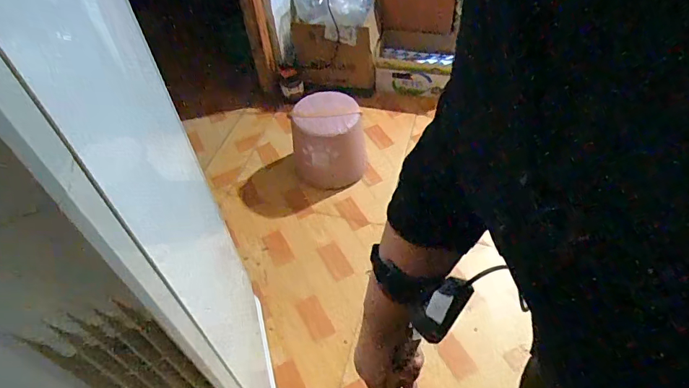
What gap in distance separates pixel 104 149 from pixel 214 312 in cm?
61.9

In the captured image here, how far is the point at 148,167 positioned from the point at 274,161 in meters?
0.635

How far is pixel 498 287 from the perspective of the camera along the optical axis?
1.295 meters

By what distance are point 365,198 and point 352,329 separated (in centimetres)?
53.7

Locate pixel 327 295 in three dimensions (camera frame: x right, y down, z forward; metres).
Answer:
(-0.055, 0.331, 1.448)

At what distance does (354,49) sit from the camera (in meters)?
1.989

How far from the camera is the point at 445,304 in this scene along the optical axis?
1.476 ft

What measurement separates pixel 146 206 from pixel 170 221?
90 millimetres

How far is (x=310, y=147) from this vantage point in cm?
172.8

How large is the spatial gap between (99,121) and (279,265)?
73.1cm

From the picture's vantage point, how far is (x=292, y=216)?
168.6 centimetres

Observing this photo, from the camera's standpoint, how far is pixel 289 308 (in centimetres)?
141.0

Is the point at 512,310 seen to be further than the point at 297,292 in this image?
No

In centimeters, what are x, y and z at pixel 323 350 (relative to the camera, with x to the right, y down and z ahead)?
(-6.3, 46.9, 133.6)

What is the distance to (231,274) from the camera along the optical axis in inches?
59.71

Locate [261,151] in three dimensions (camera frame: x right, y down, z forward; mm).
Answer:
(-368, -189, 1954)

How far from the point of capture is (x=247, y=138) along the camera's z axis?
6.711 ft

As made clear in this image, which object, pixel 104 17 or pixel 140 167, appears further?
pixel 140 167

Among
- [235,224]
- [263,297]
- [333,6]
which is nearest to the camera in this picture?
[263,297]

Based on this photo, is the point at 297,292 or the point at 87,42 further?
the point at 297,292

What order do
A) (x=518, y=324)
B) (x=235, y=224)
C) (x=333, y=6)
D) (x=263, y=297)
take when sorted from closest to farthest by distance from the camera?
(x=518, y=324) < (x=263, y=297) < (x=235, y=224) < (x=333, y=6)

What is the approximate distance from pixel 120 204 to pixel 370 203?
880 mm

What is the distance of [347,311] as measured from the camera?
1419 millimetres
